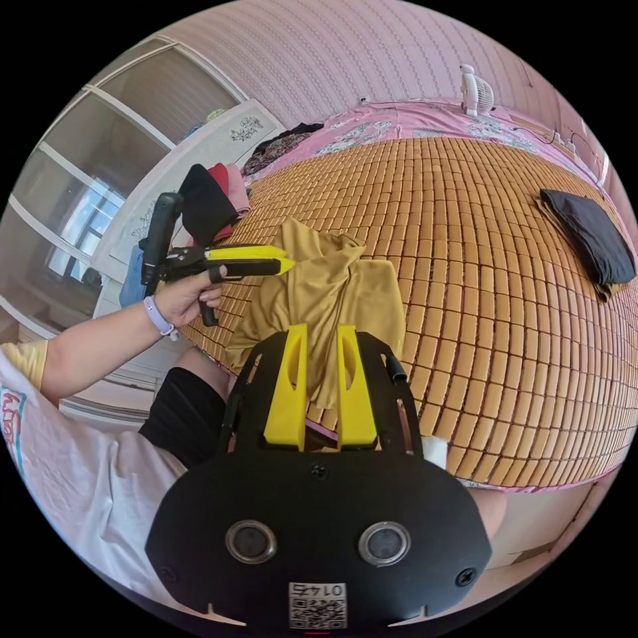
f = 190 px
Input: How far off is pixel (437,225) from whoever took this picture, in inches? Tell me briefly.
Output: Roughly 9.6 in from the viewpoint.
Input: Tell me how far into the scene pixel (428,268) sits, measured from the camera. Use inches. Tell me briefly.
Output: 9.0 in, roughly.
Input: Tell me how far into the scene pixel (284,416) sits, measured from the camera. Use inches. Tell me briefly.
Output: Around 2.6 in.
